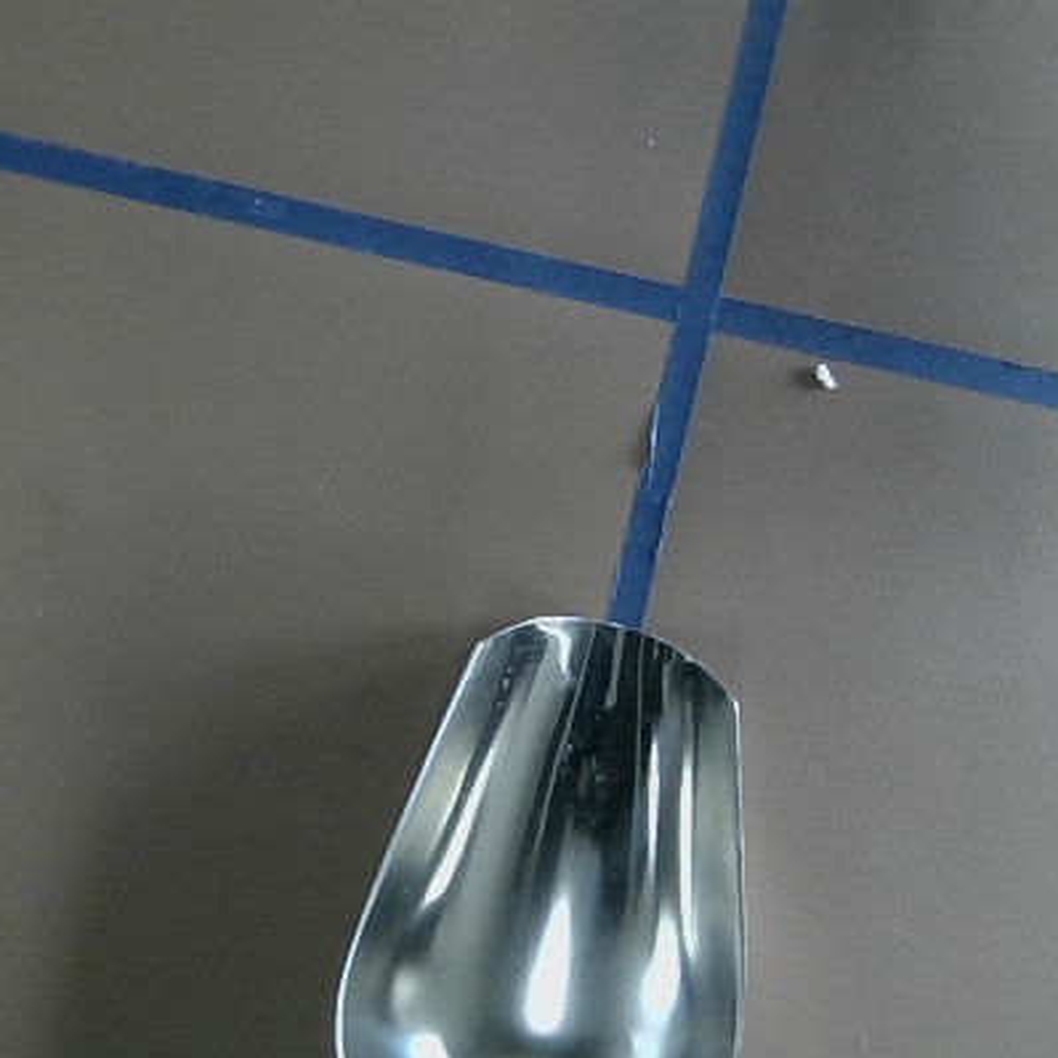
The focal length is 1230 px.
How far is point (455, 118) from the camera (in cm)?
33.9
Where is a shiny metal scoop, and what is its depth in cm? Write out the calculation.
Location: (548, 955)
Opposite edges: (357, 934), (742, 934)
Apparent size = 742 − 357 = 385 px
Real size ≈ 9.8 cm
Depth = focal length × real size ÷ apparent size = 1230 × 9.8 ÷ 385 = 31.3 cm
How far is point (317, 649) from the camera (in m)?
0.337
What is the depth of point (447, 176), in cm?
33.9
